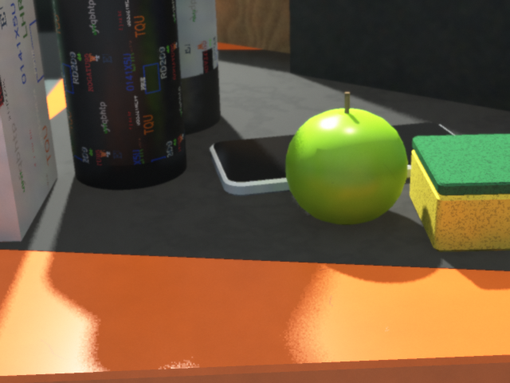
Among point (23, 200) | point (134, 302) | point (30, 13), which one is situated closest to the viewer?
point (134, 302)

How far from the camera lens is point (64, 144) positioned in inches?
20.05

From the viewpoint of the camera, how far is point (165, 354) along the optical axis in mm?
283

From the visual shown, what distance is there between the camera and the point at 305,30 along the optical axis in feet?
2.110

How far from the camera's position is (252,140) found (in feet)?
1.576

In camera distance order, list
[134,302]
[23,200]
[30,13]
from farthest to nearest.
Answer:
1. [30,13]
2. [23,200]
3. [134,302]

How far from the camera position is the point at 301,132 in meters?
0.368

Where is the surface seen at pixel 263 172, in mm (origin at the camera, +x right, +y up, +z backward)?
(5, 11, -427)

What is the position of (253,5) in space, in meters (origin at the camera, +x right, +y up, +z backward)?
(-0.002, 0.173, -0.698)

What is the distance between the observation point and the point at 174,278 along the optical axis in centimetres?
33.6

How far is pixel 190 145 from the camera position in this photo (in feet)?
1.636

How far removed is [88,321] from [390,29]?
1.240 feet

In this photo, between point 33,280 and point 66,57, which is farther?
point 66,57

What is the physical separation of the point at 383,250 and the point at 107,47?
0.589 ft

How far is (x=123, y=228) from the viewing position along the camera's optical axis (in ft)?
1.260

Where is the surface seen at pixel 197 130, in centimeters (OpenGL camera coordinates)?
(-4.0, 4.2, -52.3)

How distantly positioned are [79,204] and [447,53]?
305 mm

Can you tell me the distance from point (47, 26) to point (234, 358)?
3789 millimetres

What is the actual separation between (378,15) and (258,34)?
14.7 centimetres

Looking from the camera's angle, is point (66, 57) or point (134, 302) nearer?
point (134, 302)

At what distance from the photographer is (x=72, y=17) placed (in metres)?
0.398

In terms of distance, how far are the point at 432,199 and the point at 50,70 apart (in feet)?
10.986

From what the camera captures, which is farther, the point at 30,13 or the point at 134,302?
the point at 30,13
